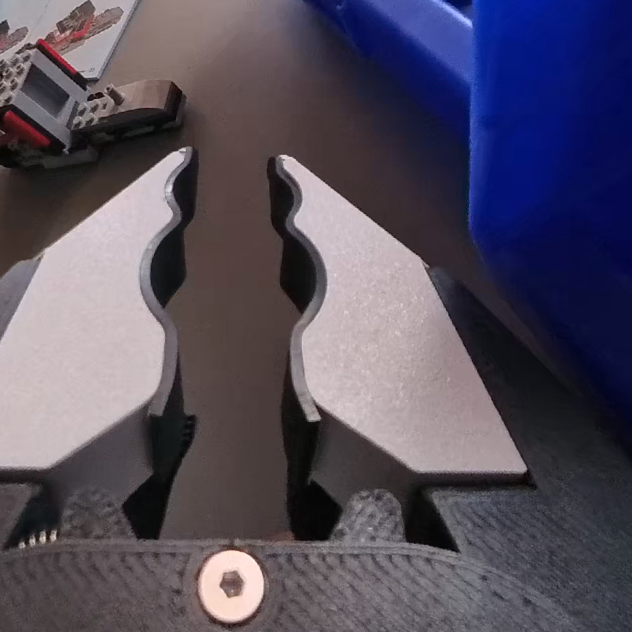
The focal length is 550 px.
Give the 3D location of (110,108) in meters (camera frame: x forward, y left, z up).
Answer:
(0.222, 0.092, 0.093)

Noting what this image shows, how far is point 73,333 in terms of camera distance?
79mm

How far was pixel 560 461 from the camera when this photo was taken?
7.6 cm

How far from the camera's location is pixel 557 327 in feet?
0.33

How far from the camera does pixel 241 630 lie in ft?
0.18

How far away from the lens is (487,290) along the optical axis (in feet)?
0.52

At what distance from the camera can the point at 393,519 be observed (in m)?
0.07

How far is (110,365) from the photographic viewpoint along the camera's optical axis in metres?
0.08

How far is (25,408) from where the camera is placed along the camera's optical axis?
0.226ft

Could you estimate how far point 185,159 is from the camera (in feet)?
0.39
